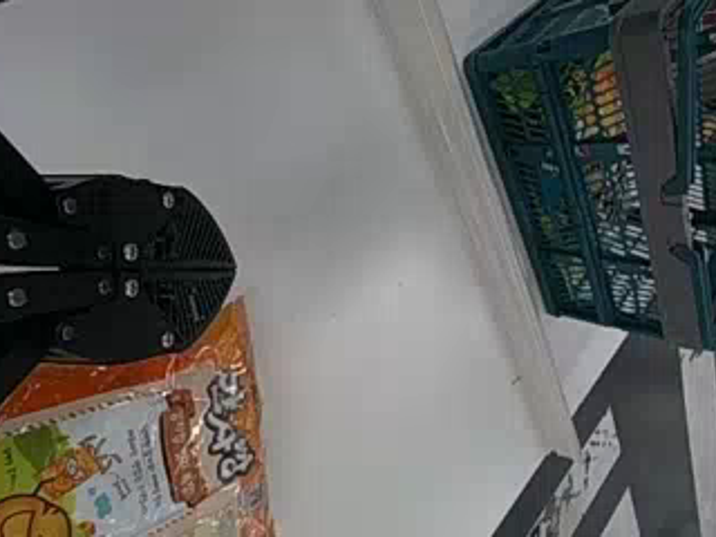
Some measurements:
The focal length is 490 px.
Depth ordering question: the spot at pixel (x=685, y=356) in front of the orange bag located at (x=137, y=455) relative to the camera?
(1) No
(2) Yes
(1) No
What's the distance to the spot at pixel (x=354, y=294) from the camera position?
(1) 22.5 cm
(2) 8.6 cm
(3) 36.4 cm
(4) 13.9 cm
(3) 36.4 cm
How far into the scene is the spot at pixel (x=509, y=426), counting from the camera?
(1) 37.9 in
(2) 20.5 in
(2) 20.5 in
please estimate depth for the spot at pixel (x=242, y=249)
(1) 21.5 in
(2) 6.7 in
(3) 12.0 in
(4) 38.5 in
(3) 12.0 in
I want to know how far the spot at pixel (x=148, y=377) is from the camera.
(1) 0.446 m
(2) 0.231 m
(2) 0.231 m
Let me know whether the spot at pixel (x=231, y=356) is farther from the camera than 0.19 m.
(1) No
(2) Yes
(2) Yes
